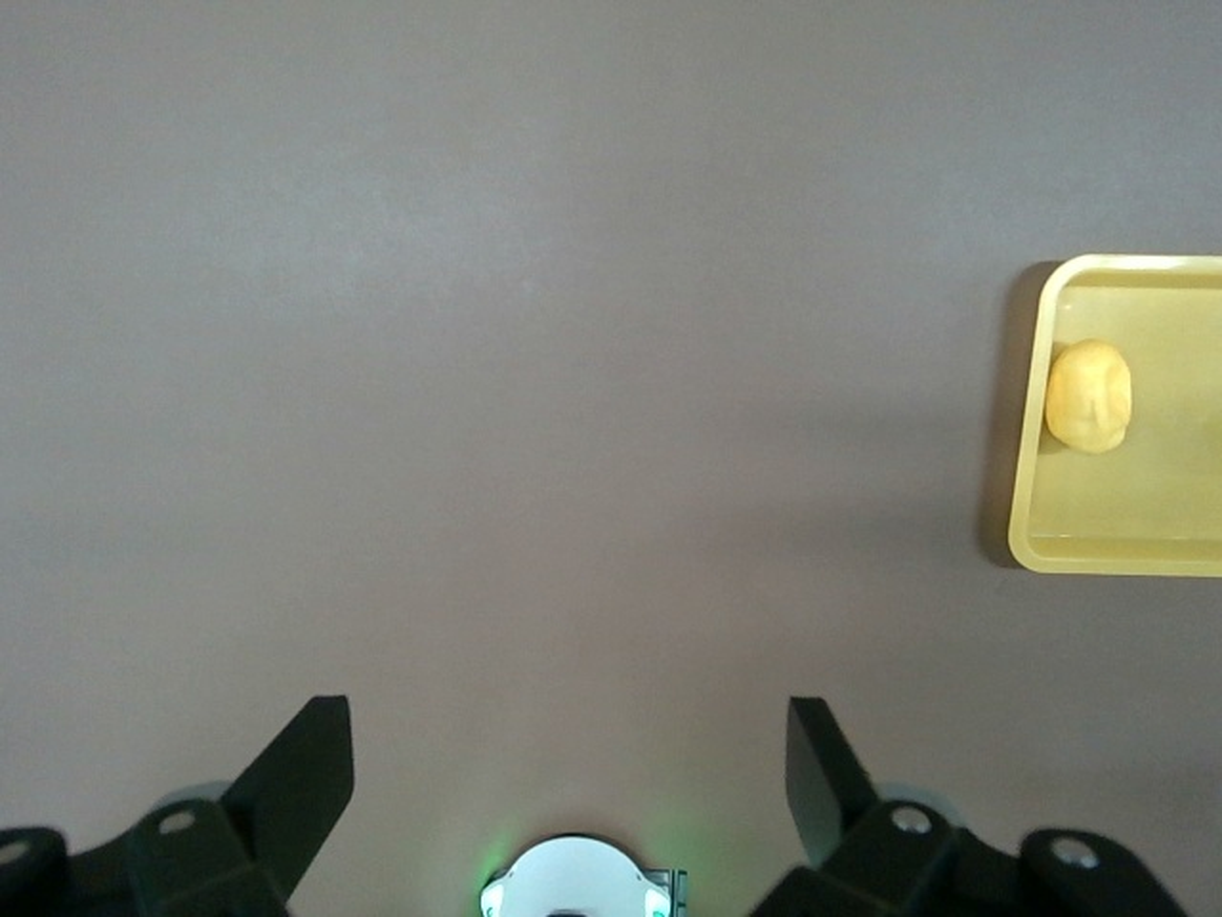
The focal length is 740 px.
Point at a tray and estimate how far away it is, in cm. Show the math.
Position in the image: (1135, 507)
Edge pixels: (1114, 572), (1120, 257)
Size in pixels = √((1120 - 1114)² + (572 - 257)²) = 315 px
Real size ≈ 26.0 cm
Distance from the camera = focal length × real size / size in pixels = 740 × 26.0 / 315 = 61.1 cm
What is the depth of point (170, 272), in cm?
63.4
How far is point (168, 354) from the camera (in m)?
0.649
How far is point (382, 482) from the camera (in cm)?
66.2
